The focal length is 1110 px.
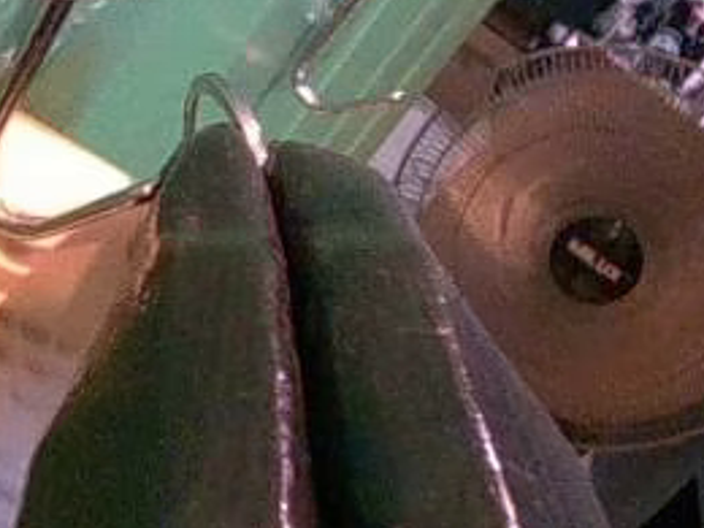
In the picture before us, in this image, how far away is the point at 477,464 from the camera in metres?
0.066

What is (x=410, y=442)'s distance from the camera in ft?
0.218

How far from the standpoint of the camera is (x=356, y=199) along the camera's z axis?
8.5 centimetres

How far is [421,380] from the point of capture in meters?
0.069

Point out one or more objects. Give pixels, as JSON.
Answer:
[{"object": "key ring", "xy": [226, 98]}]

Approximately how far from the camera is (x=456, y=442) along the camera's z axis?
0.067 m

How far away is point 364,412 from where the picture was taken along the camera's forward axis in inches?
2.68

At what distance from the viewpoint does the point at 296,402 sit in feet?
0.221

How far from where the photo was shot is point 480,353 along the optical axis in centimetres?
7.4
